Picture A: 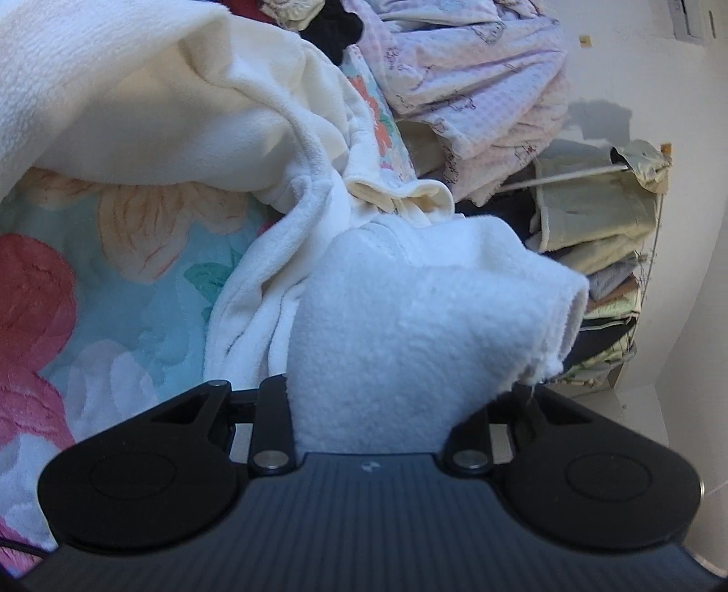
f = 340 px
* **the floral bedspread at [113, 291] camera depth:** 11.7 cm
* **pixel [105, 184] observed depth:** 11.3 cm
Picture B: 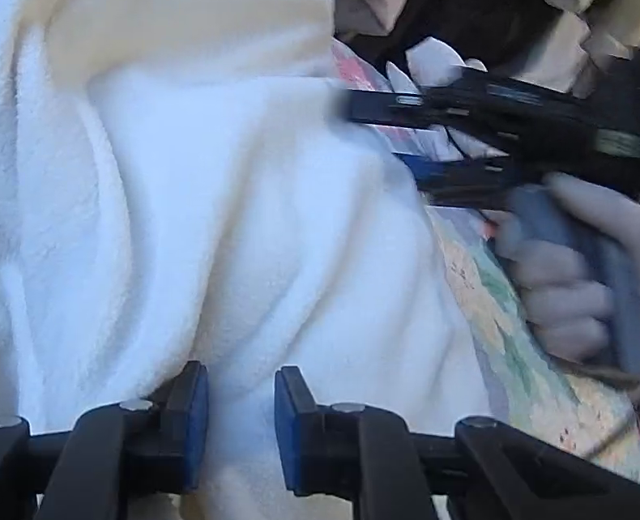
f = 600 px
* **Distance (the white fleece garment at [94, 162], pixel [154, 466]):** 10.1 cm
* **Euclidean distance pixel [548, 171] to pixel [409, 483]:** 25.6 cm
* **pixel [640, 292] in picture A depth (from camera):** 138.6 cm
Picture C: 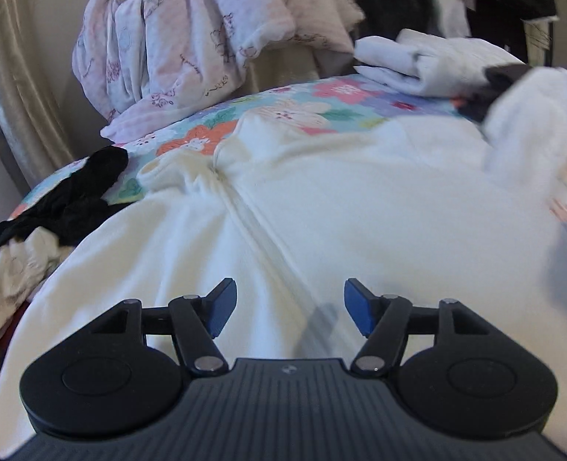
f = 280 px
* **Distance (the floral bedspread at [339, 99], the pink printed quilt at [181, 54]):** 40.9 cm
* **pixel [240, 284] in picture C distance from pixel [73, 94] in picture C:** 127.7 cm
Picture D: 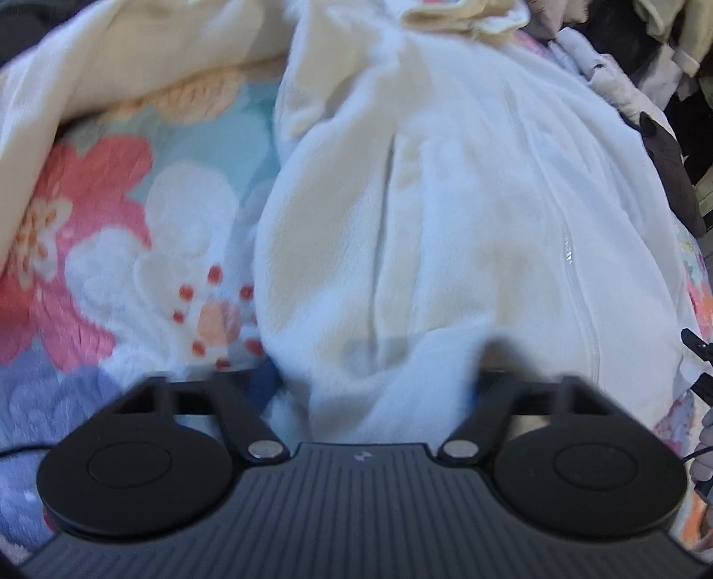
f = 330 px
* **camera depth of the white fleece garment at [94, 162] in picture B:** 16.0 cm
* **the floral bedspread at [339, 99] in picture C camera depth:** 49.7 cm
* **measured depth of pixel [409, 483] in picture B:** 7.9 cm
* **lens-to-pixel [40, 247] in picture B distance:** 14.7 cm
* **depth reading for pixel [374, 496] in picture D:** 4.8 cm
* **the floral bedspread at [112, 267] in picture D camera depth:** 13.1 cm
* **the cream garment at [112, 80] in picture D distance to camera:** 14.7 cm
